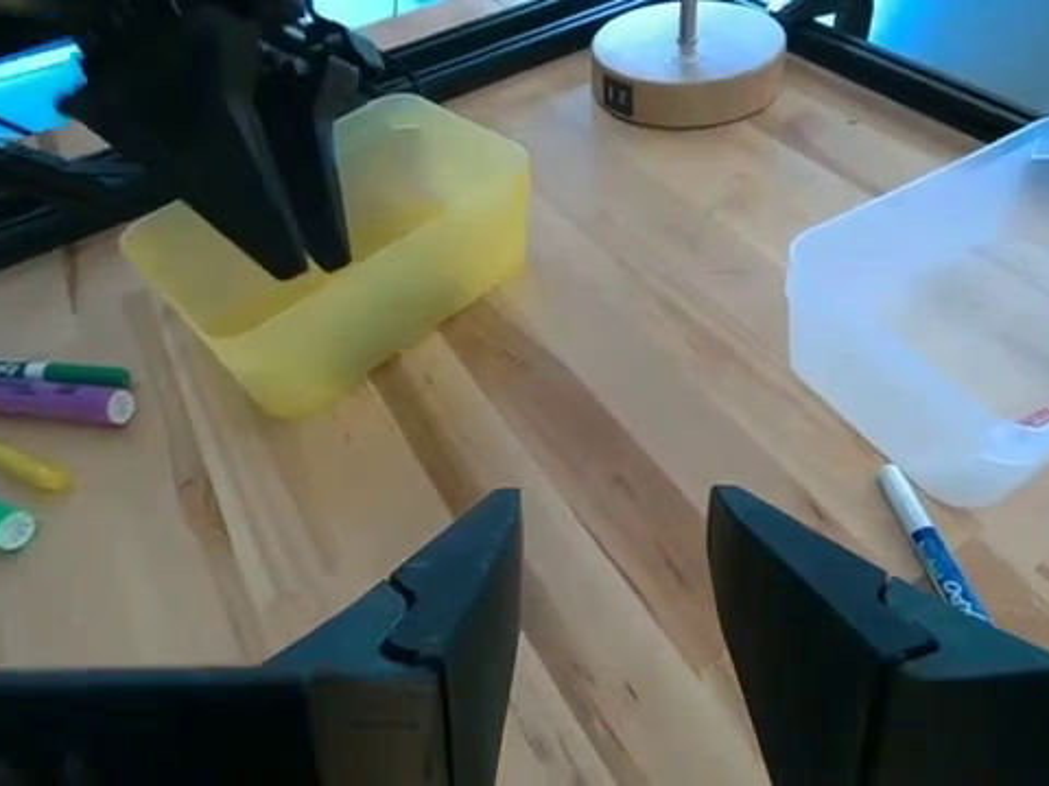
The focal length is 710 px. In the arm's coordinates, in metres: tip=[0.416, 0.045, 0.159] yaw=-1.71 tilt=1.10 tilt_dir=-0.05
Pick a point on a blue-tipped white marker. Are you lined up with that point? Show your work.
Blue-tipped white marker: pixel (927, 544)
Where the gripper would land if lowered vertically: (671, 782)
Offset right in the image ~ 0.106 m
Offset up in the image ~ 0.078 m
Image right, in the arm's axes = (cos(yaw), sin(yaw)) = (cos(-1.71), sin(-1.71)) = (-0.139, -0.990)
Image up, in the arm's axes = (-sin(yaw), cos(yaw)) = (0.990, -0.139)
Move = offset right * image right + offset up * image up = 0.106 * (-0.139, -0.990) + 0.078 * (0.990, -0.139) = (0.062, -0.116) m
Target = tip + move = (0.416, 0.045) + (0.062, -0.116) = (0.478, -0.071) m
Distance to move = sqrt(0.062**2 + (-0.116)**2) = 0.132 m
Lined up (within 0.02 m)? 0.132 >= 0.02, so no
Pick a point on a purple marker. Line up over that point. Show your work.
Purple marker: pixel (14, 396)
Where the gripper would land if lowered vertically: (671, 782)
Offset right in the image ~ -0.321 m
Offset up in the image ~ 0.181 m
Image right, in the arm's axes = (cos(yaw), sin(yaw)) = (cos(-1.71), sin(-1.71)) = (-0.139, -0.990)
Image up, in the arm's axes = (-sin(yaw), cos(yaw)) = (0.990, -0.139)
Move = offset right * image right + offset up * image up = -0.321 * (-0.139, -0.990) + 0.181 * (0.990, -0.139) = (0.224, 0.293) m
Target = tip + move = (0.416, 0.045) + (0.224, 0.293) = (0.640, 0.338) m
Distance to move = sqrt(0.224**2 + 0.293**2) = 0.369 m
Lined up before the move (within 0.02 m)? 0.369 >= 0.02, so no
